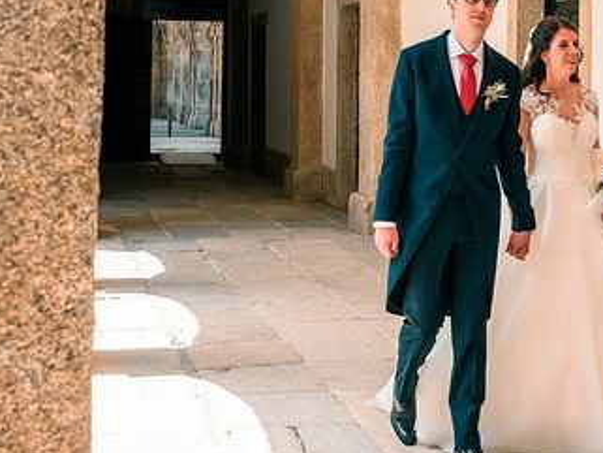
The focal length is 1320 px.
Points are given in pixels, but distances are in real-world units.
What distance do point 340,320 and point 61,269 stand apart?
653 centimetres

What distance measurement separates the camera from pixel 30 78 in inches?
47.3

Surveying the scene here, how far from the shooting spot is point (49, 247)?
122 cm

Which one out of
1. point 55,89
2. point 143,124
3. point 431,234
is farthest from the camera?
point 143,124

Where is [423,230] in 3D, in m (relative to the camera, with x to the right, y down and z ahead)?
(0.41, 0.01, 4.45)

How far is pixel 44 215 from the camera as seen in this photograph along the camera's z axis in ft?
3.98

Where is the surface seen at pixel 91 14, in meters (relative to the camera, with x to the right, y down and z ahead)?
(-0.19, -0.20, 1.24)

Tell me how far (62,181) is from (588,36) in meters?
7.14

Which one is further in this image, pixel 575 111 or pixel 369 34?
pixel 369 34

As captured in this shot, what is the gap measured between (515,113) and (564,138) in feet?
1.36

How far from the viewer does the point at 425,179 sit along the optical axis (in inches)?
177

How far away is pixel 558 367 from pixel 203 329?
10.0 ft

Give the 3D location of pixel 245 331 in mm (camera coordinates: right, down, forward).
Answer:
(-310, 582, 7349)

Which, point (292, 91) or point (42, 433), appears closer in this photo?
point (42, 433)

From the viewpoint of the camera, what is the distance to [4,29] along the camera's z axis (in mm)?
1194

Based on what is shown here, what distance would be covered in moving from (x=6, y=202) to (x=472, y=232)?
3374 millimetres

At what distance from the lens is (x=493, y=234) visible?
14.8 feet

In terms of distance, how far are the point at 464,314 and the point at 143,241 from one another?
290 inches

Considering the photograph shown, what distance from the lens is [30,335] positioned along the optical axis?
1.21 metres

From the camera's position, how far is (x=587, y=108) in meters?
5.04

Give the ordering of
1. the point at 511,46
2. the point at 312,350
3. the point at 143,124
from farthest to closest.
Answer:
the point at 143,124 → the point at 511,46 → the point at 312,350

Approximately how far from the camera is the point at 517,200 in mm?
4626

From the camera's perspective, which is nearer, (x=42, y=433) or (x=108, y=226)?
(x=42, y=433)
